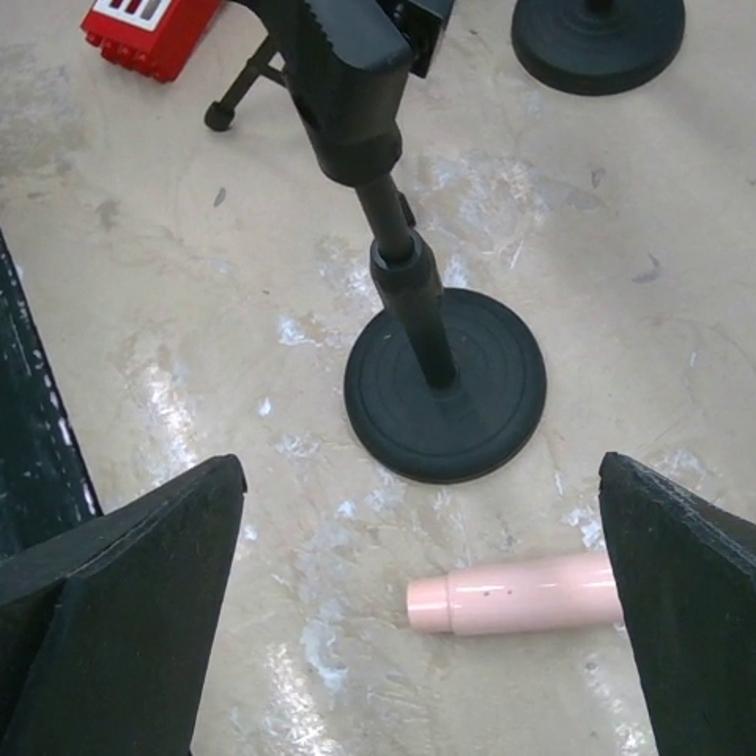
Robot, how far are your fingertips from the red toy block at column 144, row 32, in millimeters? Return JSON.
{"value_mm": 443}
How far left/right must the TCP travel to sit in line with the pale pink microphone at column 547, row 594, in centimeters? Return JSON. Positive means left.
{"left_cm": -5.8}
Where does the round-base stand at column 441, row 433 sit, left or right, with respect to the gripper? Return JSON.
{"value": "right"}
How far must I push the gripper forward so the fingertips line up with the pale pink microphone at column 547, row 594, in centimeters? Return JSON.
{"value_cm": 6.1}
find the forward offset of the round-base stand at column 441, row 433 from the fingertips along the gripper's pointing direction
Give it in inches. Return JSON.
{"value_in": 5.7}
